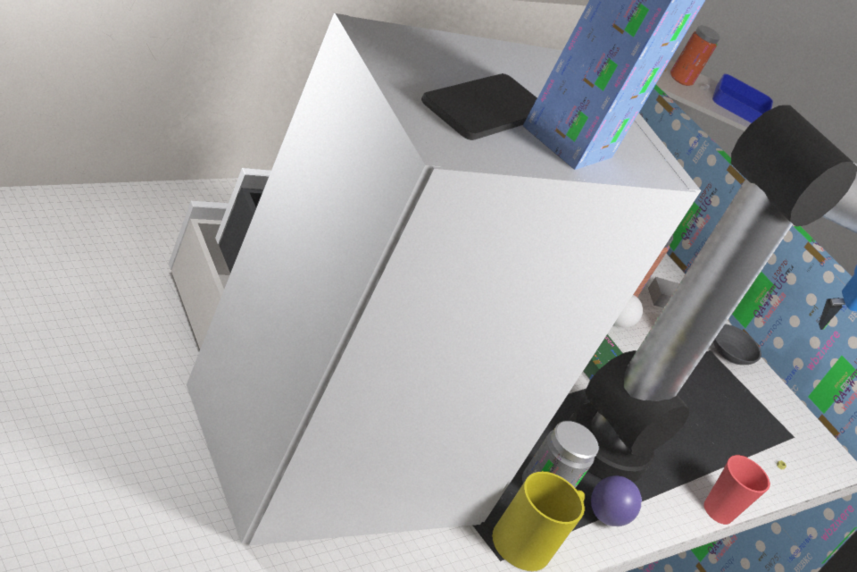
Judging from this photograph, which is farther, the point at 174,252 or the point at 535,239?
the point at 174,252

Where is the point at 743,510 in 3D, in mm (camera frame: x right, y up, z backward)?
(441, -315, -1766)

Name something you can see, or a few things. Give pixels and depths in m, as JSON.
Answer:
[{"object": "ball", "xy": [616, 500], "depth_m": 1.644}, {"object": "mug", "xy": [532, 529], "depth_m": 1.523}]

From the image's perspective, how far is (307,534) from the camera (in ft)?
4.766

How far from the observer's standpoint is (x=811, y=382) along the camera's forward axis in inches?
85.87

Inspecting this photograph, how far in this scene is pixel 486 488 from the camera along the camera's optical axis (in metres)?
1.536

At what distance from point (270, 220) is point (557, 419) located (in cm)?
62.3

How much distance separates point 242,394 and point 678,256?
3.899 feet

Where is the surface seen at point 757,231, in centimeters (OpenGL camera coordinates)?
(39.4, 6.6, -150.9)

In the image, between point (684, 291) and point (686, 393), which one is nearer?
point (684, 291)

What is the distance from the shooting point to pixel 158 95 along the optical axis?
5.743ft

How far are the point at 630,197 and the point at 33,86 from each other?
825 millimetres

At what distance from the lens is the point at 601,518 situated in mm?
1663

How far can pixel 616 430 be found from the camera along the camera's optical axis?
5.657 feet

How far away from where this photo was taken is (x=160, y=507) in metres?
1.415

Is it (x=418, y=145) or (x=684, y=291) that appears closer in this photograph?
(x=418, y=145)

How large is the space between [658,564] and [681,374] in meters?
0.943

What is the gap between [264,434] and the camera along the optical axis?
137.6 cm
